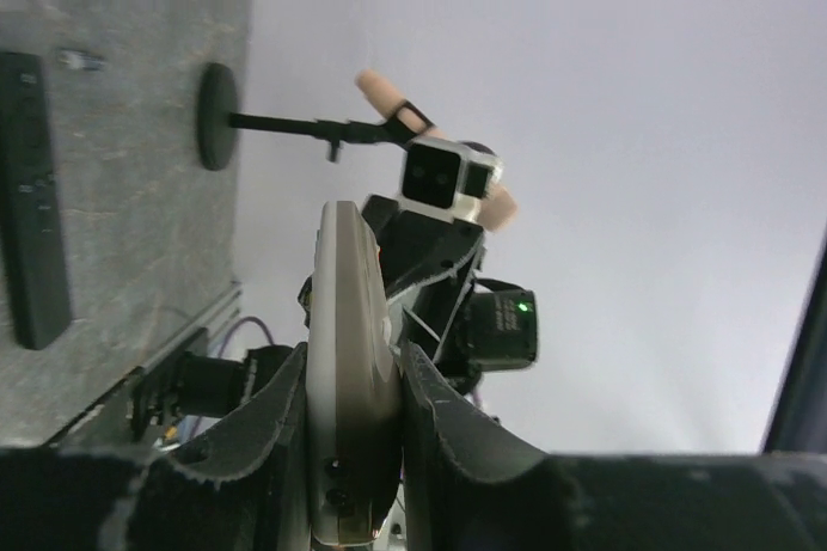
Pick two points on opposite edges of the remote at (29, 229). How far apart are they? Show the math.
True span ≈ 15.0 cm
Edge pixels: (4, 52), (46, 346)
Span in pixels = √((46 − 4)² + (346 − 52)²) = 297 px
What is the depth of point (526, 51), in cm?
76.5
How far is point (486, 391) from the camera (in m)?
0.872
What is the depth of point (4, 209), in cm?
24.6
